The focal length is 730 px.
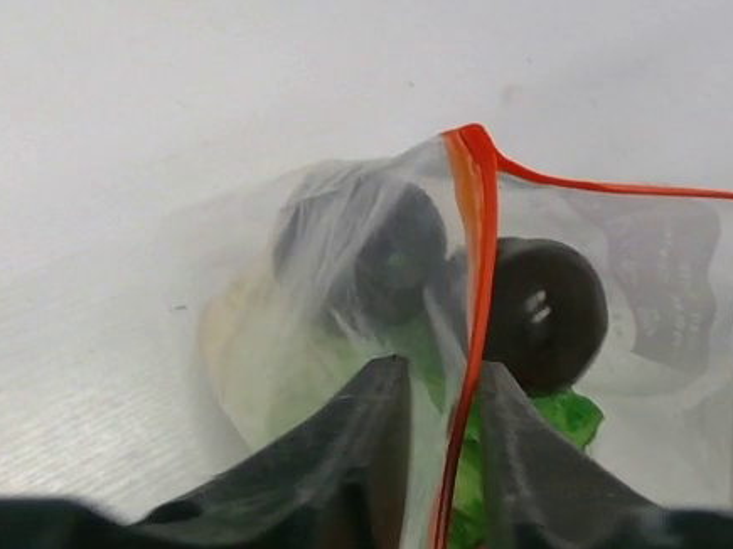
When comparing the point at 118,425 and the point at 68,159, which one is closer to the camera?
the point at 118,425

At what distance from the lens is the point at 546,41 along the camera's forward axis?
53.5cm

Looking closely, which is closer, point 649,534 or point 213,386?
point 649,534

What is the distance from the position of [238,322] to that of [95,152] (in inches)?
4.69

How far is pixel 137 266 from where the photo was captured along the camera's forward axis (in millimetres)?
397

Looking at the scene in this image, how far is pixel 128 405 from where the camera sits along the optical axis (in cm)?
37.4

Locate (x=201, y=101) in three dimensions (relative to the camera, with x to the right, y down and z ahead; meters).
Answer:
(-0.093, -0.099, 0.439)

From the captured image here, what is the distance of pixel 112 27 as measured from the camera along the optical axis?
1.438 feet

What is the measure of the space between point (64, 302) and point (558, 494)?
1.142 feet

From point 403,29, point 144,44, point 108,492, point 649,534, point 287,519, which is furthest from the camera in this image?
point 403,29

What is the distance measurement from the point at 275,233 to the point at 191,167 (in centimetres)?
5.8

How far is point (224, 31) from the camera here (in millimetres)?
459

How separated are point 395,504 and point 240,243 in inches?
12.50

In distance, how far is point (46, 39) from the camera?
425 millimetres

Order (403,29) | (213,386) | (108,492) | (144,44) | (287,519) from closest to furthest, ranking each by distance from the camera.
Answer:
(287,519), (108,492), (213,386), (144,44), (403,29)

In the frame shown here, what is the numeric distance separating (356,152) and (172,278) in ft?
0.44

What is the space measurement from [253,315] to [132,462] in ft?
0.30

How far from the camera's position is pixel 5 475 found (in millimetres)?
350

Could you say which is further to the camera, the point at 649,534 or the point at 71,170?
the point at 71,170

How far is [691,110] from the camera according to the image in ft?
1.83

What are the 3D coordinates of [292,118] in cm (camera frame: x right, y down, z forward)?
(-4.3, -9.4, 45.2)

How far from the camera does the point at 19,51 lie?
1.373 feet

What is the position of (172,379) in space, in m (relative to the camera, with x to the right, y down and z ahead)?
(-0.096, 0.053, 0.384)
